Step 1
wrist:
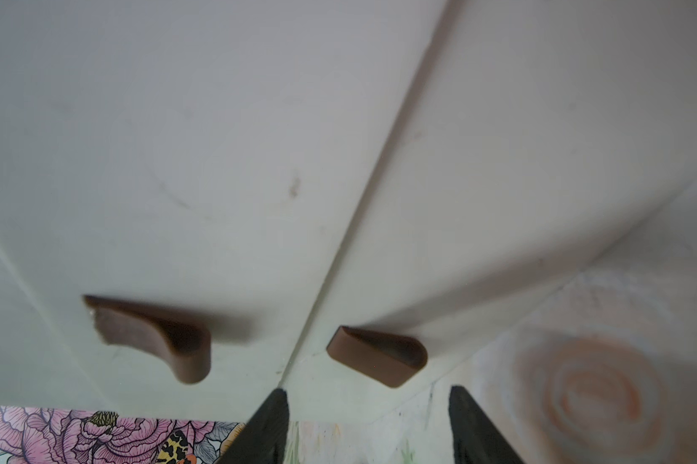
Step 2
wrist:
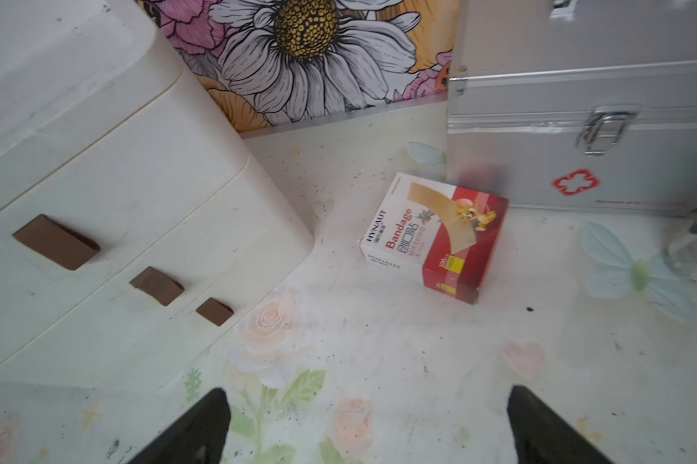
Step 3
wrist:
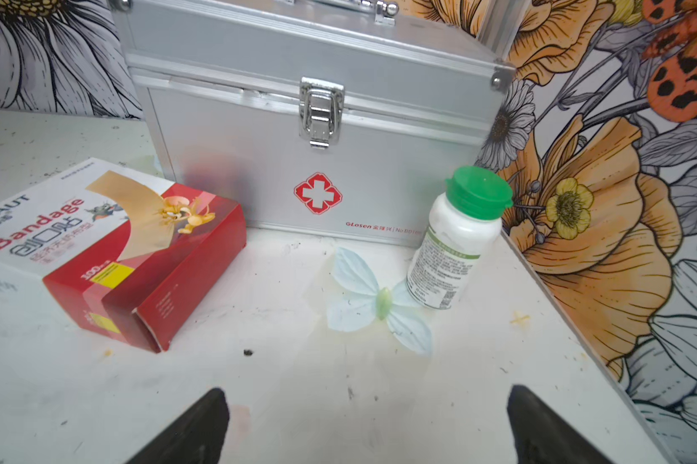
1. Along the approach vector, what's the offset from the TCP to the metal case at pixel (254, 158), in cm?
16.0
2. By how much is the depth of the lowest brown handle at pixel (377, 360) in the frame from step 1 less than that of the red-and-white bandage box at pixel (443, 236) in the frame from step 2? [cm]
18.9
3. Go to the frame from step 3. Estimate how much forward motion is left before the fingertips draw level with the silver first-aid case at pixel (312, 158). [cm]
16.1
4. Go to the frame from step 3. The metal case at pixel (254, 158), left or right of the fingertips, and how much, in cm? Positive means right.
-9.0
